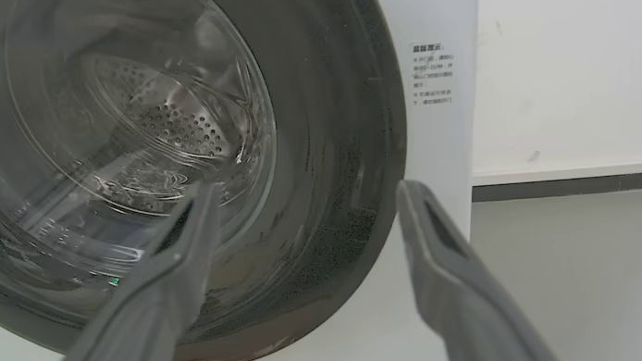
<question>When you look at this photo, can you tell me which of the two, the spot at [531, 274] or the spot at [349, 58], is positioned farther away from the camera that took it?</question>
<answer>spot at [531, 274]</answer>
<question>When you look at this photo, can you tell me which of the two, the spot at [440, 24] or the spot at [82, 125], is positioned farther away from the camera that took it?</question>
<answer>spot at [82, 125]</answer>
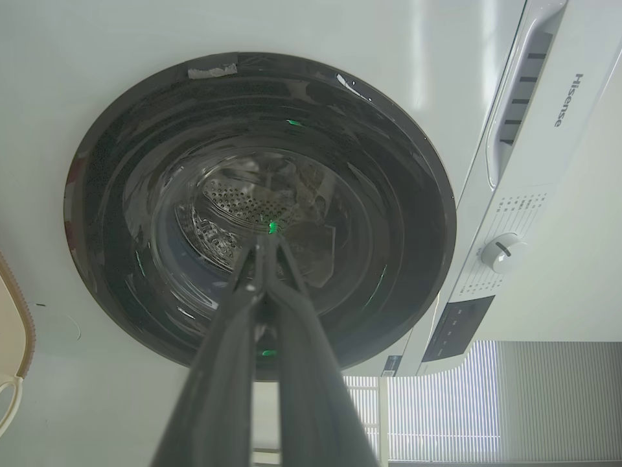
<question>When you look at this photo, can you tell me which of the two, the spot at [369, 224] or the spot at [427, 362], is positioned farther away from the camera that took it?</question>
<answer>spot at [427, 362]</answer>
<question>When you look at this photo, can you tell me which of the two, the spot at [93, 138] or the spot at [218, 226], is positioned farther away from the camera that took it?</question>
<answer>spot at [218, 226]</answer>
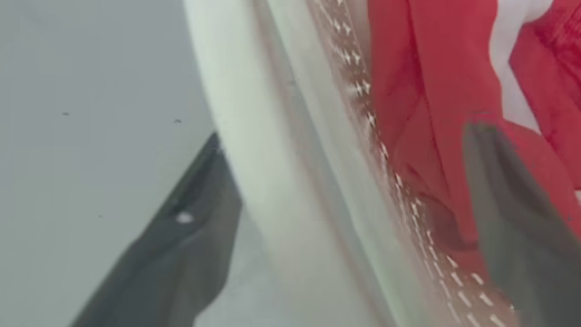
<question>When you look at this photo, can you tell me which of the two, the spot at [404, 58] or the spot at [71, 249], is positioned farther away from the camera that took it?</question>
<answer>spot at [71, 249]</answer>
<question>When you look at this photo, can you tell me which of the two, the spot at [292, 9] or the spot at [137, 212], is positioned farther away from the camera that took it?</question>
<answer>spot at [137, 212]</answer>
